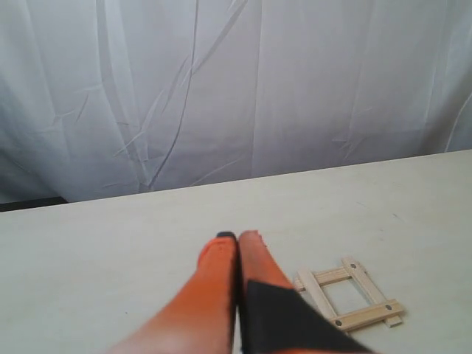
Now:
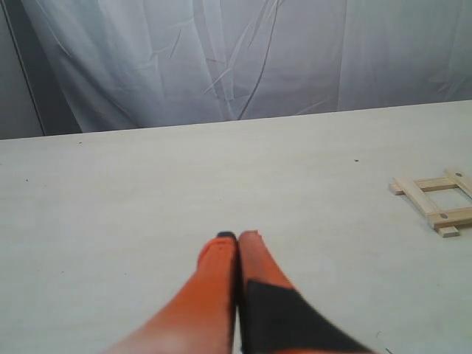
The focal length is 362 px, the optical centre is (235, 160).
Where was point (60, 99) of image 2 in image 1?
out of view
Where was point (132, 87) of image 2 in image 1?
[33, 148]
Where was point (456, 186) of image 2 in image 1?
[351, 277]
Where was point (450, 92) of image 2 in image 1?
[351, 149]
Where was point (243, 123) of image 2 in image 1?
[157, 196]
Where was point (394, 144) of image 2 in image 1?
[300, 223]
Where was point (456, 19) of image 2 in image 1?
[354, 88]
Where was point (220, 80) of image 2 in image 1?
[133, 143]
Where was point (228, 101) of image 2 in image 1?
[143, 162]
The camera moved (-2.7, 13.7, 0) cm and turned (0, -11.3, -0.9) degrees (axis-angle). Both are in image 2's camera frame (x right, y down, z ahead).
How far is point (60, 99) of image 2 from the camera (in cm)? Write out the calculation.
Same point in image 1: out of view, so can't triangulate
Estimated depth ~ 91.9 cm
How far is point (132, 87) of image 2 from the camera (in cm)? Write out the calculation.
Same point in image 1: (33, 148)
Lens distortion: small
Corrected for the turn = (33, 148) rotated by (0, 11.3, 0.9) degrees = (119, 147)
Parallax in y = 147 - 87 = 60 px
Pixels from centre = 147 - 160 = -13 px
Depth = (focal length * move down - pixels from centre * move ahead) / parallax = (362 * 13.7 - (-13) * 0) / 60 = (4959.4 - 0) / 60 = 4959.4 / 60 = 82.7 cm
